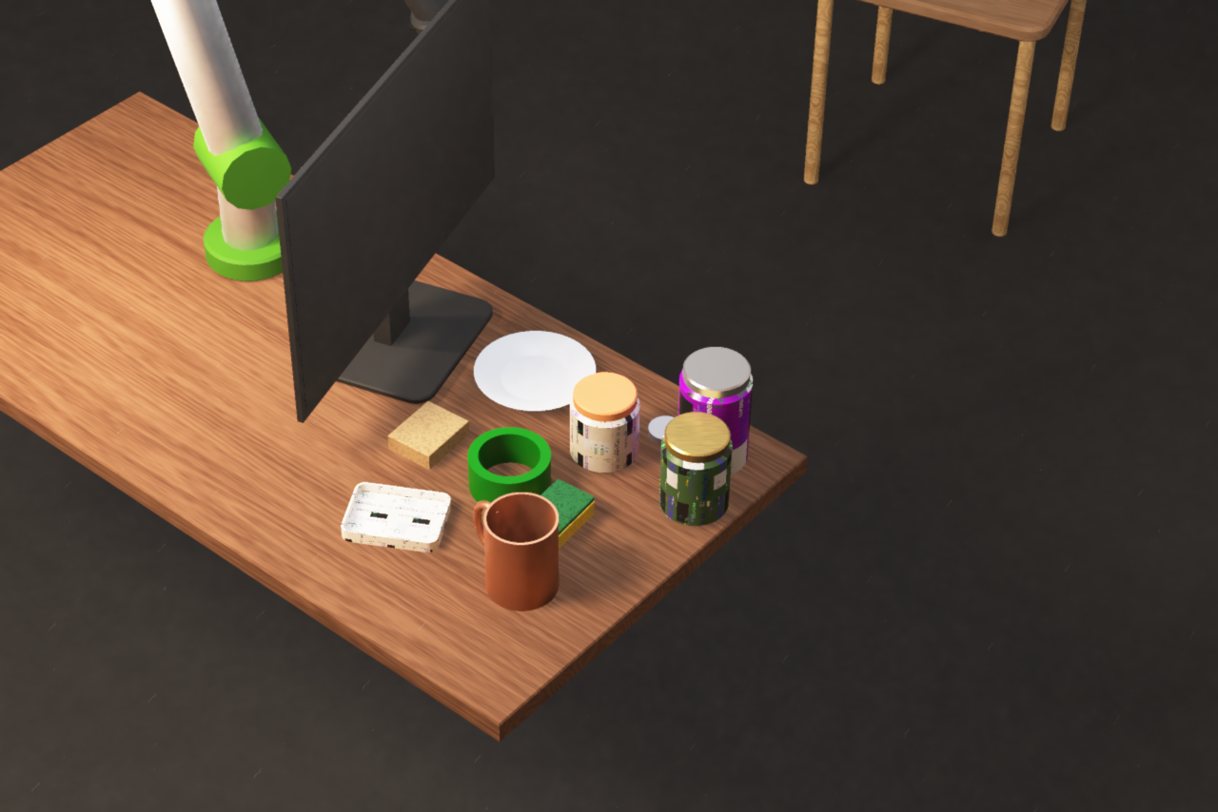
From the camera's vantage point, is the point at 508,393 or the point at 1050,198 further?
the point at 1050,198

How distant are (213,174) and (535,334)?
18.47 inches

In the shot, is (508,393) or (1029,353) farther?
(1029,353)

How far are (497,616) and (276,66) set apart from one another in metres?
2.41

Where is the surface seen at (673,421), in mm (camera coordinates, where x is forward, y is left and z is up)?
(2886, -76, -19)

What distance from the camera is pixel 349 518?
2.92 metres

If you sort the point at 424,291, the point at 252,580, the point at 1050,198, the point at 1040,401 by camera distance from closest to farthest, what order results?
the point at 424,291, the point at 252,580, the point at 1040,401, the point at 1050,198

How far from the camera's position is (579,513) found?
290.0 cm

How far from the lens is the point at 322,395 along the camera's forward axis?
2.96 m

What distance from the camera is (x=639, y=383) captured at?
311.8 cm

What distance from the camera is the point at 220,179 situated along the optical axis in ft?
10.34

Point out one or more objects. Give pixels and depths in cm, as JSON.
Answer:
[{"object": "plate", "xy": [532, 370], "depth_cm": 312.9}, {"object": "box", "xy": [428, 435], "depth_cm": 300.4}]

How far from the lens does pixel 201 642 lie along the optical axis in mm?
3767

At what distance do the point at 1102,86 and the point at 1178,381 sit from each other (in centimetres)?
91.7

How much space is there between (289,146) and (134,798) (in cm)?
162.7

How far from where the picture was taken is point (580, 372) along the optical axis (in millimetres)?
3116

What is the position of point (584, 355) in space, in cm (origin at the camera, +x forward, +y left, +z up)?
(313.5, 3.1, 6.6)

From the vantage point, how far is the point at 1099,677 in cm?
373.5
